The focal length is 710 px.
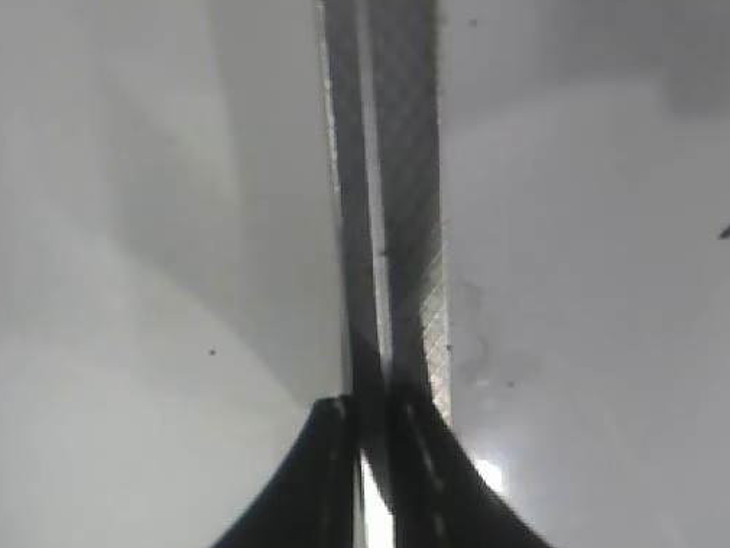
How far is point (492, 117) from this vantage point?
106 millimetres

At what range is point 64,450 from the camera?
0.127 meters

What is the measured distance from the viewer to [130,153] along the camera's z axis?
10.7cm

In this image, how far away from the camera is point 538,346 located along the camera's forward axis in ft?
0.401

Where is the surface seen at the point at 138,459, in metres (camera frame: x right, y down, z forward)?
(-0.041, 0.033, 0.128)

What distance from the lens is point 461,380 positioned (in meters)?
0.124

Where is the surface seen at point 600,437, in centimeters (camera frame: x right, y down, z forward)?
(4.3, 3.0, 13.1)

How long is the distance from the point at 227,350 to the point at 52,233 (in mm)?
33

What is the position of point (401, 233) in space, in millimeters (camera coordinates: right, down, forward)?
(6, -6, 112)

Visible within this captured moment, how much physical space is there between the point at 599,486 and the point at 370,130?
80 millimetres

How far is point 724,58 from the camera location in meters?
0.104

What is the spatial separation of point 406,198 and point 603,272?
0.035 metres

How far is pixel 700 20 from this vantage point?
10.2 centimetres

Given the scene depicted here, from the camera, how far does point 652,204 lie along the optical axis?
0.112 m

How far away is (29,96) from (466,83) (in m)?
0.063

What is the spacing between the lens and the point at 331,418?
106 mm

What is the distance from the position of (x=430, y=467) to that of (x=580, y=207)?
0.048 meters

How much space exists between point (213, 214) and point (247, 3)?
32mm
